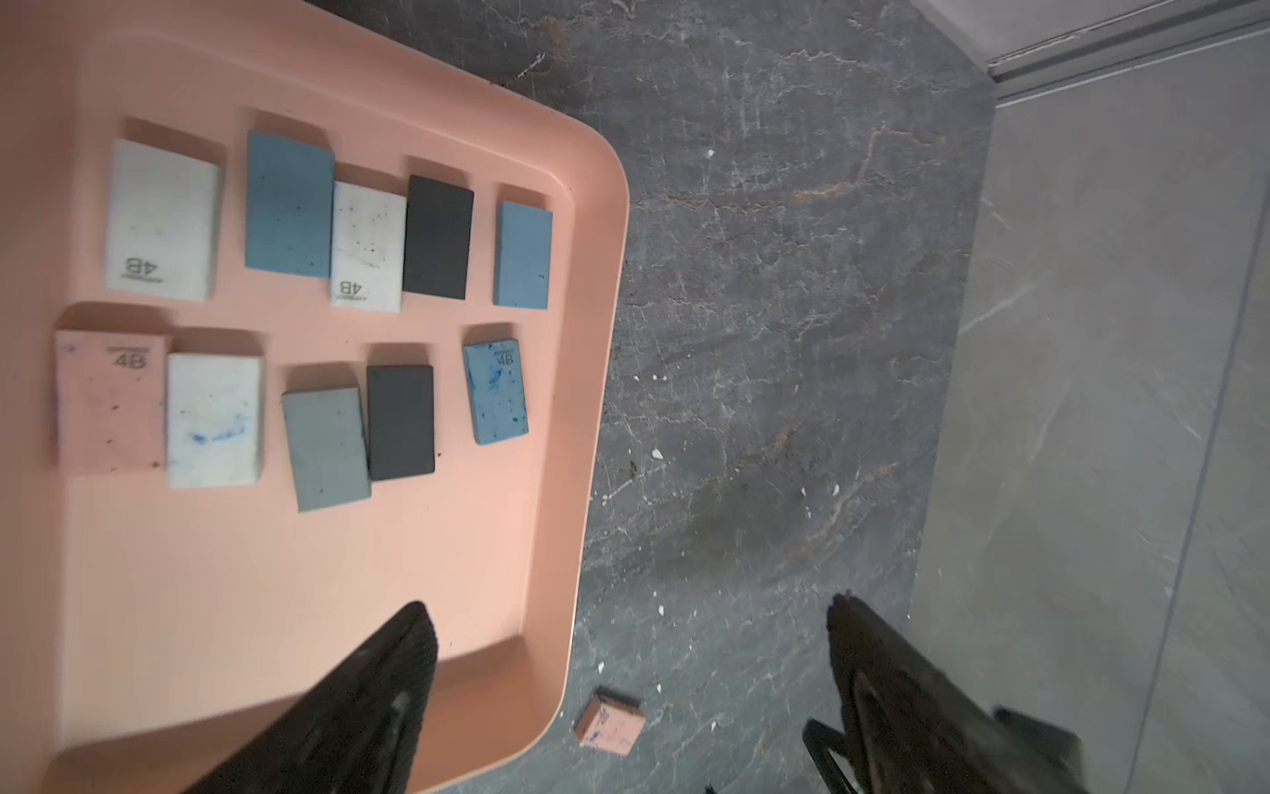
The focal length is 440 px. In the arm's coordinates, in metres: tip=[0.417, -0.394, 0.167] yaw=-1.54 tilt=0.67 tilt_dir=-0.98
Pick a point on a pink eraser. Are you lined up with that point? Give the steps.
Pink eraser: at (109, 401)
Where the gripper would land if lowered vertically: (469, 459)
Gap right in the image ≈ -0.110 m
Gap up in the image ≈ 0.037 m
Image right, in the arm's axes = (cos(yaw), sin(yaw)) = (cos(-1.54), sin(-1.54)) = (0.031, -1.000)
Image up, in the arm's axes = (-sin(yaw), cos(yaw)) = (1.000, 0.031)
Move = gap right · image right + gap up · image up = -0.110 · (0.031, -1.000) + 0.037 · (1.000, 0.031) = (0.034, 0.111) m
New position = tip + move = (0.417, -0.394) + (0.034, 0.111) = (0.451, -0.283) m
Distance to move = √(0.034² + 0.111²) = 0.116 m
Lined up (within 0.02 m)? 0.116 ≥ 0.02, so no
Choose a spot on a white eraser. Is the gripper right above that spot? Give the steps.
White eraser: at (161, 219)
Where the gripper would land if lowered vertically: (469, 459)
Gap right in the image ≈ -0.092 m
Gap up in the image ≈ 0.091 m
Image right, in the arm's axes = (cos(yaw), sin(yaw)) = (cos(-1.54), sin(-1.54)) = (0.031, -1.000)
Image up, in the arm's axes = (-sin(yaw), cos(yaw)) = (1.000, 0.031)
Move = gap right · image right + gap up · image up = -0.092 · (0.031, -1.000) + 0.091 · (1.000, 0.031) = (0.088, 0.095) m
New position = tip + move = (0.417, -0.394) + (0.088, 0.095) = (0.505, -0.299) m
Distance to move = √(0.088² + 0.095²) = 0.129 m
Lined up (within 0.02 m)? 0.129 ≥ 0.02, so no
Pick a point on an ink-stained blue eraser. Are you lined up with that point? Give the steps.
Ink-stained blue eraser: at (495, 393)
Where the gripper would land if lowered vertically: (469, 459)
Gap right in the image ≈ 0.011 m
Gap up in the image ≈ 0.030 m
Image right, in the arm's axes = (cos(yaw), sin(yaw)) = (cos(-1.54), sin(-1.54)) = (0.031, -1.000)
Image up, in the arm's axes = (-sin(yaw), cos(yaw)) = (1.000, 0.031)
Move = gap right · image right + gap up · image up = 0.011 · (0.031, -1.000) + 0.030 · (1.000, 0.031) = (0.030, -0.010) m
New position = tip + move = (0.417, -0.394) + (0.030, -0.010) = (0.447, -0.404) m
Distance to move = √(0.030² + (-0.010)²) = 0.032 m
Lined up (within 0.02 m)? 0.032 ≥ 0.02, so no
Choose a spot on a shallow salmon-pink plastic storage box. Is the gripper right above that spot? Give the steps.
Shallow salmon-pink plastic storage box: at (309, 584)
Where the gripper would land if lowered vertically: (469, 459)
Gap right in the image ≈ -0.065 m
Gap up in the image ≈ -0.041 m
Image right, in the arm's axes = (cos(yaw), sin(yaw)) = (cos(-1.54), sin(-1.54)) = (0.031, -1.000)
Image up, in the arm's axes = (-sin(yaw), cos(yaw)) = (1.000, 0.031)
Move = gap right · image right + gap up · image up = -0.065 · (0.031, -1.000) + (-0.041) · (1.000, 0.031) = (-0.043, 0.064) m
New position = tip + move = (0.417, -0.394) + (-0.043, 0.064) = (0.374, -0.330) m
Distance to move = √((-0.043)² + 0.064²) = 0.077 m
Lined up (within 0.02 m)? 0.077 ≥ 0.02, so no
